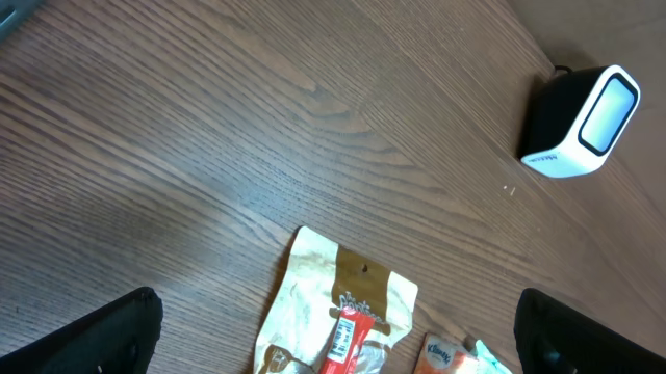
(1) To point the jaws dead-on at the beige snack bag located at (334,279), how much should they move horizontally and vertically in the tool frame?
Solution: right 0.1 centimetres, then down 12.4 centimetres
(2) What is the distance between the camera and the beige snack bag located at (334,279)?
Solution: around 28.5 centimetres
